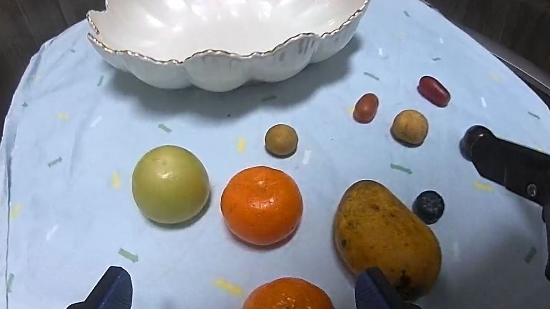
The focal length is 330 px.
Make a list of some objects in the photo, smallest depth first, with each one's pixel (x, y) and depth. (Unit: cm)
- yellow mango: [372, 227], 15.5 cm
- green round fruit: [170, 185], 17.8 cm
- dark blueberry: [429, 206], 18.0 cm

